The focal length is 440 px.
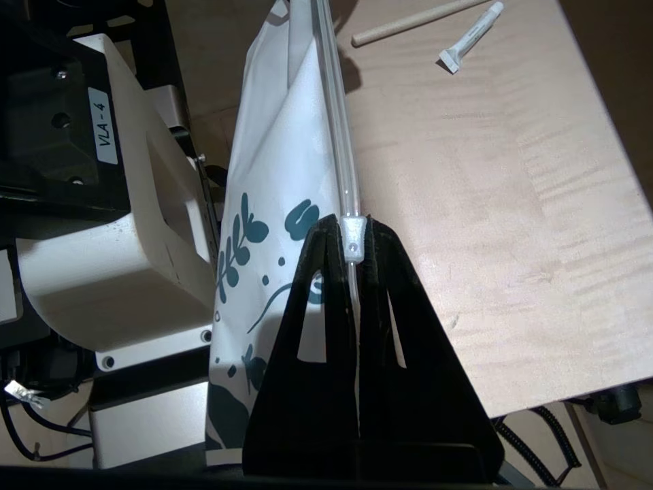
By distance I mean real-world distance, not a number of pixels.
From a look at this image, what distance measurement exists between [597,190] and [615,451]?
79.1 centimetres

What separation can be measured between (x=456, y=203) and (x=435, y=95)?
0.308ft

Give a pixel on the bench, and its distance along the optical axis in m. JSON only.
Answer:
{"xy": [521, 205], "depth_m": 0.339}

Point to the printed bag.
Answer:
(277, 224)

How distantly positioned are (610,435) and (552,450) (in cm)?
16.1

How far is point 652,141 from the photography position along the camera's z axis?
34.9 cm

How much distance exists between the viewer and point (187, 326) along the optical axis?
1.283 feet

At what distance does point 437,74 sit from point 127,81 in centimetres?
24.1

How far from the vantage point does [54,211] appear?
179mm

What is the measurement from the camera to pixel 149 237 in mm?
222

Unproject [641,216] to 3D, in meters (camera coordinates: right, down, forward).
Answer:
(0.239, -0.021, 0.336)

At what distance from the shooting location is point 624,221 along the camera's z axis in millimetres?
335

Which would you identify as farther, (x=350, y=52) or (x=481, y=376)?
(x=350, y=52)

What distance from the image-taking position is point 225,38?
1.291m

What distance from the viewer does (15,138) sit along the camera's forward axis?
19.4 cm

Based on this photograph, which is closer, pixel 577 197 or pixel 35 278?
pixel 35 278

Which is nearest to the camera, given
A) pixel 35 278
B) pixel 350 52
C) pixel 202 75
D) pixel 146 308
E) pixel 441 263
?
pixel 35 278

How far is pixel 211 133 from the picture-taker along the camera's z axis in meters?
1.224

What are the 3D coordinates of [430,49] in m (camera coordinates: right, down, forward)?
(0.088, -0.166, 0.371)
